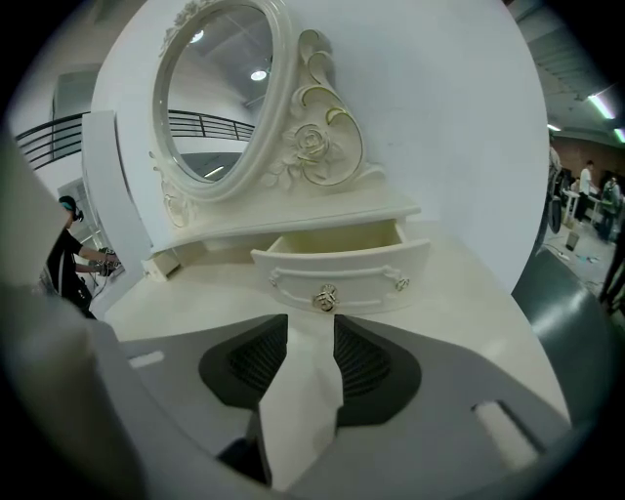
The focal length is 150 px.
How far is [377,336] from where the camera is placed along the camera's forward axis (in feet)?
0.215

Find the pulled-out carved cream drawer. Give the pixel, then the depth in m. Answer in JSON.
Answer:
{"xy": [370, 273], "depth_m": 0.118}

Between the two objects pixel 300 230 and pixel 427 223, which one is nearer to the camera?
pixel 300 230

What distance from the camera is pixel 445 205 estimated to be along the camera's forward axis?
0.772 feet

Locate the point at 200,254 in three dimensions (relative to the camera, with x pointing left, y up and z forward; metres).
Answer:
(0.364, -0.022, 0.410)

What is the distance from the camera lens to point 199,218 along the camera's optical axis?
39.0cm

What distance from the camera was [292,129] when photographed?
22.4 cm

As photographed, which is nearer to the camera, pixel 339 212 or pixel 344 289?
pixel 344 289

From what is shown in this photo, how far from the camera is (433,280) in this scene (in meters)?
0.155

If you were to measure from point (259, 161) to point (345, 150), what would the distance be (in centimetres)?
16.7

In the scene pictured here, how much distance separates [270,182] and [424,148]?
0.997 feet

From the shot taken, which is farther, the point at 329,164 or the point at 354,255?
the point at 329,164

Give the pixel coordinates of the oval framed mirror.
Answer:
(210, 97)

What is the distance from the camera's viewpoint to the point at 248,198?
316mm

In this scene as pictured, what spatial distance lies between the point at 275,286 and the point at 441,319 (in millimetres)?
182

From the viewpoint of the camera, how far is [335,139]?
0.216 meters

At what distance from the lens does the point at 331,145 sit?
0.222 meters

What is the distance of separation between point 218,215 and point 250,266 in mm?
193

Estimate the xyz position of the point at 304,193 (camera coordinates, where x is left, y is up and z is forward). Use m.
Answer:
(0.018, 0.107, 0.282)

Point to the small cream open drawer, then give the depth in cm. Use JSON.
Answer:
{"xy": [333, 270], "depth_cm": 12.5}
